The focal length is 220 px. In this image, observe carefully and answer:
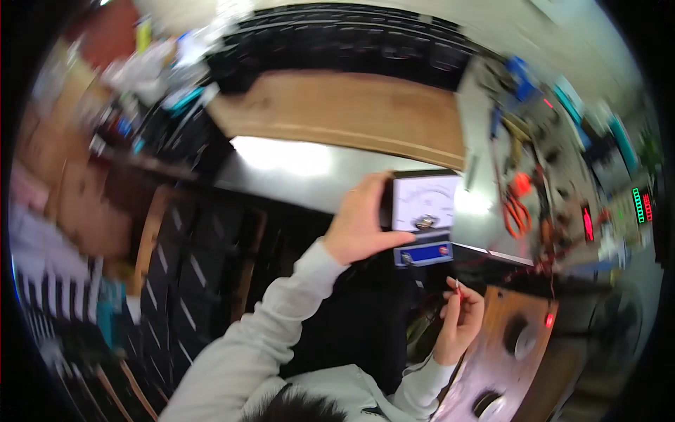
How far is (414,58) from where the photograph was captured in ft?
1.27

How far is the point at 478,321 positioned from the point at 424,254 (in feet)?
0.46

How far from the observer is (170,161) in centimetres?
36.7

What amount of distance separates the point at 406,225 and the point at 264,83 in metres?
0.45

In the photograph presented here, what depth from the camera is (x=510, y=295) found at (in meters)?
0.38

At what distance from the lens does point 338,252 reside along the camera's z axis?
0.26m

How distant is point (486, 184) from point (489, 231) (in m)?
0.10

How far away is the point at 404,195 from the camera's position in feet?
0.86

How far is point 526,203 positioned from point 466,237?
223 millimetres

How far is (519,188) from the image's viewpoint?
0.31 m

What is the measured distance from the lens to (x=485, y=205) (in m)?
0.33

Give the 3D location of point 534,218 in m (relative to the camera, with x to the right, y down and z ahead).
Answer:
(0.434, 0.011, 0.335)

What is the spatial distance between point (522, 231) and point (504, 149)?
19.4cm

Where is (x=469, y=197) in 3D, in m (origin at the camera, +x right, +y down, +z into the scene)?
(0.229, -0.029, 0.334)

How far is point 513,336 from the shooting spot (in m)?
0.35

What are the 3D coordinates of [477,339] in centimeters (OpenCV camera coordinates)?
(32.2, 29.3, 36.6)

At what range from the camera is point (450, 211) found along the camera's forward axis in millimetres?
284

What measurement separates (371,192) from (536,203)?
0.41 meters
